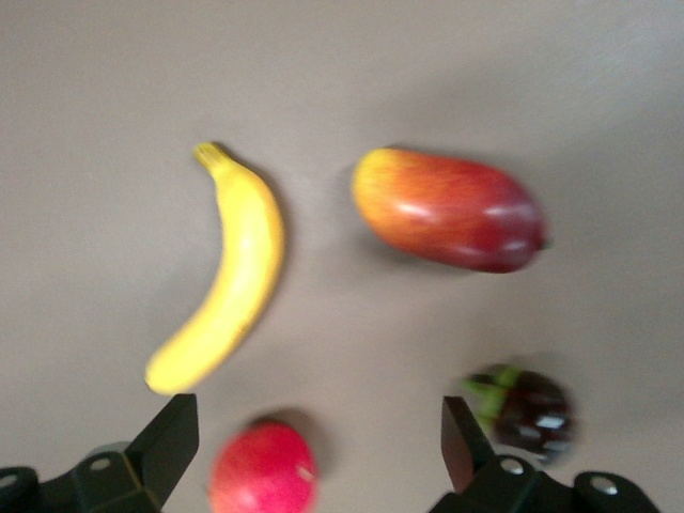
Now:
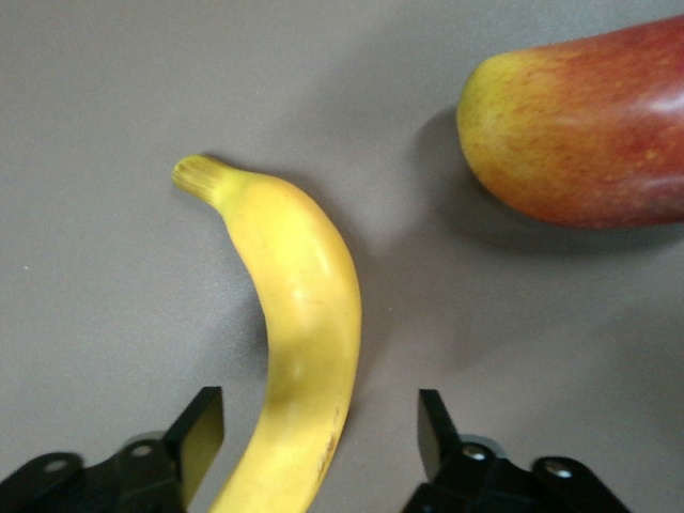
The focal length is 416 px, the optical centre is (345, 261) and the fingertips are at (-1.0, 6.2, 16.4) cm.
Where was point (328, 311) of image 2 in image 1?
[260, 257]
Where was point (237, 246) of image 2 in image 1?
[219, 206]
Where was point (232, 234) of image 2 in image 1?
[218, 198]
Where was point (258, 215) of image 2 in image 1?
[235, 193]
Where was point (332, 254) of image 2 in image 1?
[270, 227]
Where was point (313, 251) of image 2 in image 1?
[260, 222]
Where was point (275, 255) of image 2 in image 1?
[238, 218]
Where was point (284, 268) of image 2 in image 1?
[241, 227]
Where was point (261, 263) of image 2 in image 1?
[230, 220]
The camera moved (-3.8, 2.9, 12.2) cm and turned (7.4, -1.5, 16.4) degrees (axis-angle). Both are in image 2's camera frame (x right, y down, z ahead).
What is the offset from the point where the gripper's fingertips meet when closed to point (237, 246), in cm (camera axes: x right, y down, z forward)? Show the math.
Match in image 1: (219, 206)
Lens distortion: small
Without the rotation = (219, 206) rotated by (-7.4, 1.5, -16.4) degrees = (228, 295)
Disparity in y = 295 - 246 = 49 px
Pixels from centre = 295 - 261 = 34 px
Depth = (focal length × move down - pixels from centre × move ahead) / disparity = (416 × 2.9 - 34 × 12.2) / 49 = (1206.4 - 414.8) / 49 = 791.6 / 49 = 16.2 cm
Right of the camera = (x - centre x) × depth / focal length = (237 - 345) × 16.2 / 416 = -4.2 cm
Down from the camera = (y - centre y) × depth / focal length = (246 - 261) × 16.2 / 416 = -0.6 cm
From the fingertips = (right, down, depth) - fingertips = (-4.2, -0.6, 16.2) - (-1.0, 6.2, 16.4) = (-3.2, -6.8, -0.2) cm
Between the fingers? no
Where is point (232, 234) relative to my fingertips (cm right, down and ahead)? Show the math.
Match in image 1: (218, 198)
Lens distortion: small
Without the rotation = (218, 198) rotated by (-7.4, 1.5, -16.4) degrees = (226, 288)
Disparity in y = 288 - 234 = 54 px
Pixels from centre = 288 - 261 = 27 px
Depth = (focal length × move down - pixels from centre × move ahead) / disparity = (416 × 2.9 - 27 × 12.2) / 54 = (1206.4 - 329.4) / 54 = 877 / 54 = 16.2 cm
Right of the camera = (x - centre x) × depth / focal length = (232 - 345) × 16.2 / 416 = -4.4 cm
Down from the camera = (y - centre y) × depth / focal length = (234 - 261) × 16.2 / 416 = -1.1 cm
From the fingertips = (right, down, depth) - fingertips = (-4.4, -1.1, 16.2) - (-1.0, 6.2, 16.4) = (-3.4, -7.3, -0.2) cm
Between the fingers? no
